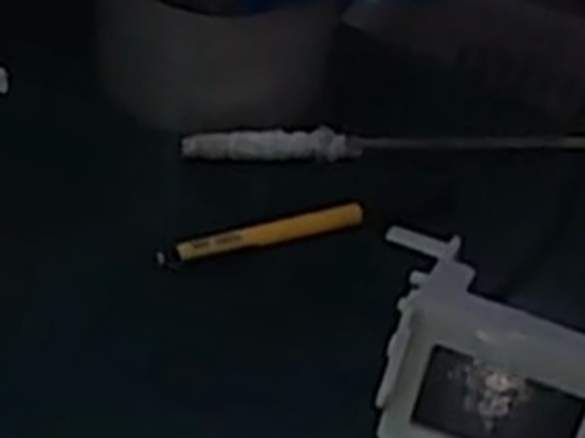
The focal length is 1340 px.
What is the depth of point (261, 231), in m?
0.545
